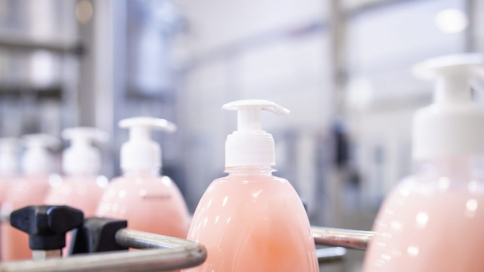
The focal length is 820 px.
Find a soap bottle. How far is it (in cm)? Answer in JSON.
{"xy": [148, 216], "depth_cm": 58.8}
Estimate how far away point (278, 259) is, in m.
0.48
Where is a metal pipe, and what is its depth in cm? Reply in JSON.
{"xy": [341, 237], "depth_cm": 52.9}
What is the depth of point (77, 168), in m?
0.73
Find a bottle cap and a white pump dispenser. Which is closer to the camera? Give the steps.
Bottle cap: at (82, 151), depth: about 73.8 cm
White pump dispenser: at (453, 108), depth: about 40.1 cm
Comparison: 40.1 < 73.8
Closer: white pump dispenser
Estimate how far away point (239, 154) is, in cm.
49.7
